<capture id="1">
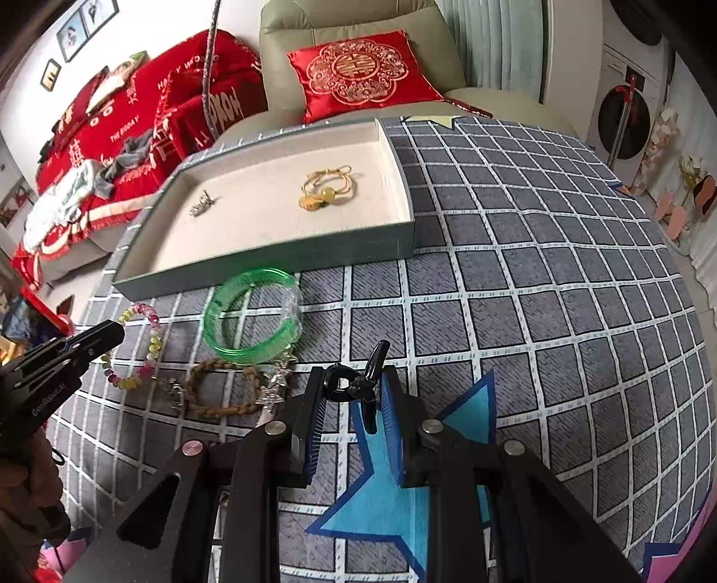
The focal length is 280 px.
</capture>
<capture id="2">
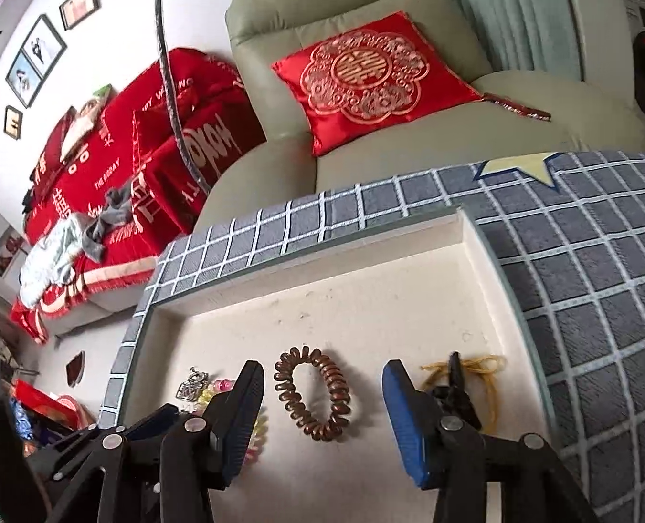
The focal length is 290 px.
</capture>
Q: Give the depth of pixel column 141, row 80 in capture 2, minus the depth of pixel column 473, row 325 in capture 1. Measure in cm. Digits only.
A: 85.5
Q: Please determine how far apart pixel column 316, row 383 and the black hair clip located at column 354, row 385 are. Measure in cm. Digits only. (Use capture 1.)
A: 2.1
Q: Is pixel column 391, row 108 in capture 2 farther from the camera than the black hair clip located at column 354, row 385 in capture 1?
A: Yes.
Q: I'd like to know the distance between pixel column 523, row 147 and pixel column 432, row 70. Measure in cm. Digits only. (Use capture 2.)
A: 33.0
